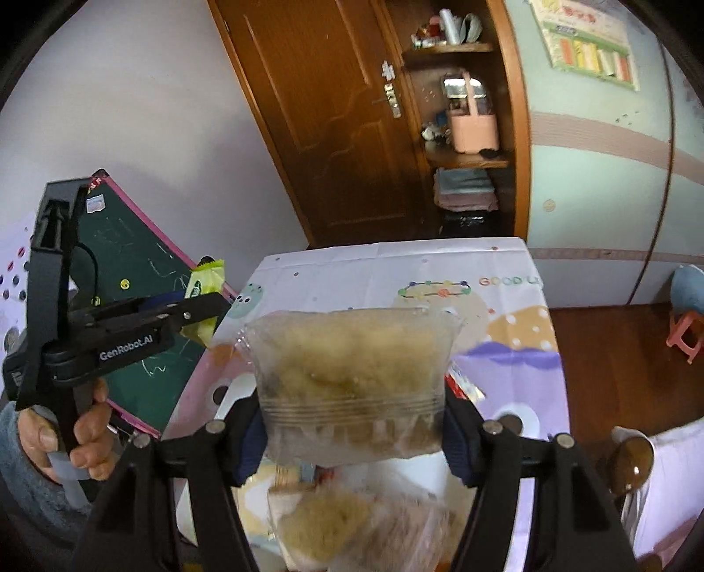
Q1. Looking at this photo, what's the depth of point [310, 420]?
A) 14.5 inches B) 3.6 inches C) 7.3 inches
A1. B) 3.6 inches

Q2. Looking at this photo, what's the depth of point [303, 281]?
A) 5.6 inches B) 11.4 inches C) 23.0 inches D) 2.8 inches
A2. C) 23.0 inches

Q3. Looking at this photo, what's the depth of point [339, 441]?
A) 1.9 inches B) 3.6 inches
A3. B) 3.6 inches

Q4. Looking at this photo, what's the depth of point [233, 361]?
A) 11.1 inches B) 18.7 inches
A4. B) 18.7 inches

Q5. Looking at this photo, what's the depth of point [360, 506]?
A) 3.9 inches B) 7.2 inches C) 2.1 inches
A5. B) 7.2 inches

Q6. Looking at this photo, what's the depth of point [432, 481]?
A) 16.0 inches B) 9.8 inches C) 26.3 inches D) 5.9 inches
A6. B) 9.8 inches

Q7. What's the range from the camera to point [134, 372]?
A) 20.0 inches B) 12.0 inches
A7. A) 20.0 inches

Q8. I'd like to know the distance between point [360, 506] and point [432, 481].
A) 4.3 inches B) 6.6 inches
A8. A) 4.3 inches

